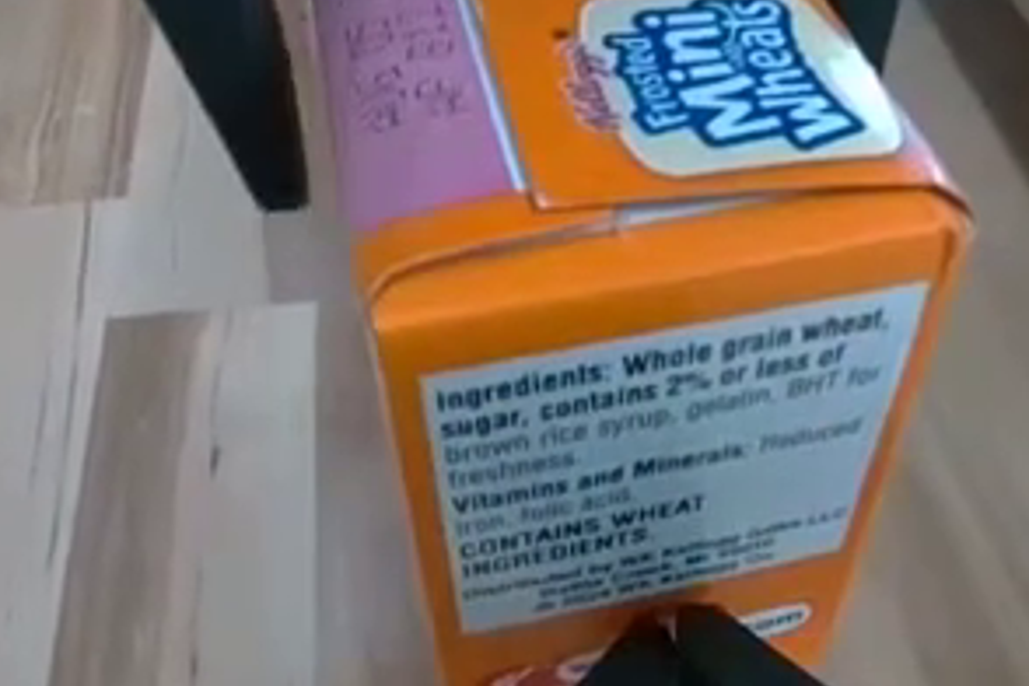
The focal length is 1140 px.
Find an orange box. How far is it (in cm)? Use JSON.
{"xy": [659, 215], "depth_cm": 8.0}
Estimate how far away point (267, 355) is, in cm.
23.4
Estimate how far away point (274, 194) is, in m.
0.108
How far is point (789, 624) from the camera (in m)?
0.114
